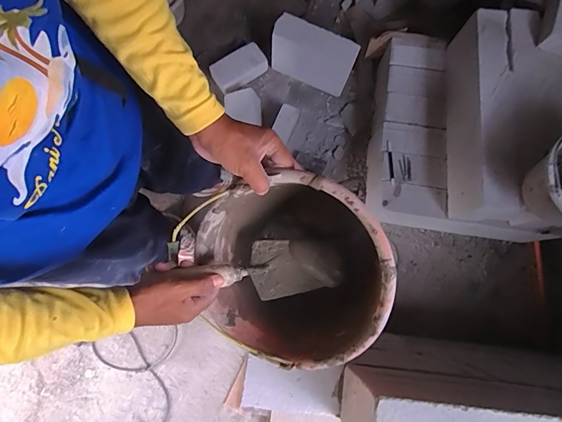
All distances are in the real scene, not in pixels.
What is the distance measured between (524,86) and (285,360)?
101.1 centimetres

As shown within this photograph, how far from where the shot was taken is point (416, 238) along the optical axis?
1349 mm

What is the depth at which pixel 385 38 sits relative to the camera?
1261 millimetres

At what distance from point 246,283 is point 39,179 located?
36.6 cm

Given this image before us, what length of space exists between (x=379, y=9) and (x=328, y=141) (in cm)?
57.8

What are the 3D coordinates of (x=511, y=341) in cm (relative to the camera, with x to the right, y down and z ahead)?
(74.3, 42.2, 119.2)

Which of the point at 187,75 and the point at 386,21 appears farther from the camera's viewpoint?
the point at 386,21

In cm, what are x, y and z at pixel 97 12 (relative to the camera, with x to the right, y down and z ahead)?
(-19.0, -20.5, 38.2)

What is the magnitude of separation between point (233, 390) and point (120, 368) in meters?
0.384

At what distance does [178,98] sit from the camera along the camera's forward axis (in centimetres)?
42.3

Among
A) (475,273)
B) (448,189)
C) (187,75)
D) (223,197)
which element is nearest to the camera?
(187,75)

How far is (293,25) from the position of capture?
1.255 meters

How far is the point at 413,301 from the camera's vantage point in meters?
1.296

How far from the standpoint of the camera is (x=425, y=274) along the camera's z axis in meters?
1.327

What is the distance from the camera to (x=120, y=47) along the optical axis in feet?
1.320

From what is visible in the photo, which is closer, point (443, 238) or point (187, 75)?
point (187, 75)

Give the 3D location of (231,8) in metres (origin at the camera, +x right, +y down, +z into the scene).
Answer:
(-0.193, -0.795, 1.453)

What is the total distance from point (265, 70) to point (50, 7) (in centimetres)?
118.3

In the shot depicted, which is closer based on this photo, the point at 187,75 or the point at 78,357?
the point at 187,75

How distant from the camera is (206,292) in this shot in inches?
20.02

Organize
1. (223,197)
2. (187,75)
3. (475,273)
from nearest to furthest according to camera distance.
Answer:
(187,75)
(223,197)
(475,273)

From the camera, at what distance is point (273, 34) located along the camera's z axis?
1.275 metres

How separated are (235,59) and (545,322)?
139.8cm
